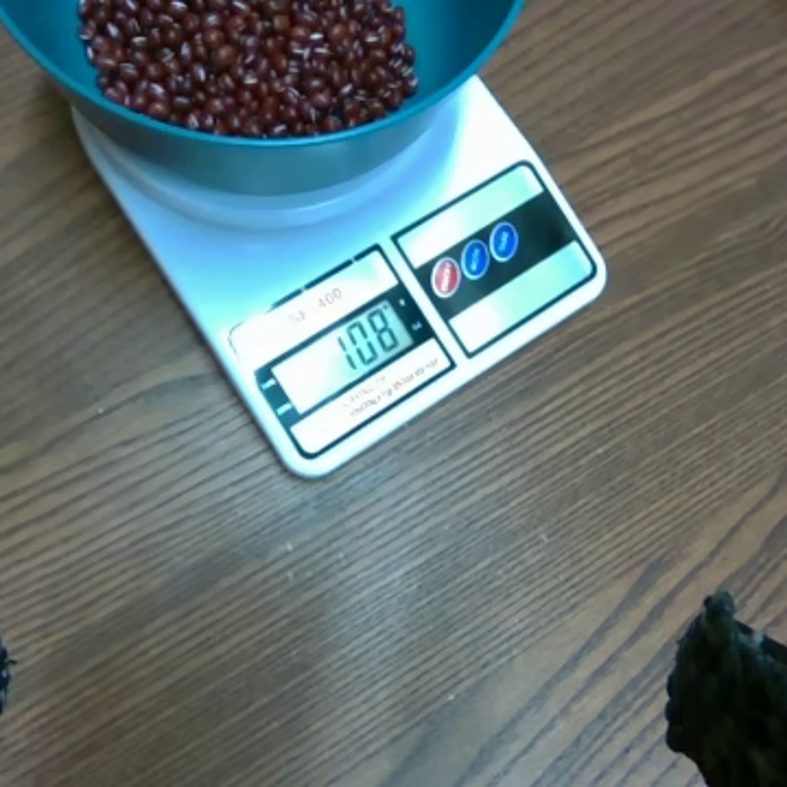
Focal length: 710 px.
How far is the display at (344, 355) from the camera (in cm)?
26.7
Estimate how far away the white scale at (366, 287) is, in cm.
28.8
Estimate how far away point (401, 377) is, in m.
0.27
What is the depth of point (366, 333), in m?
0.27
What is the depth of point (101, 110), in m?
0.19
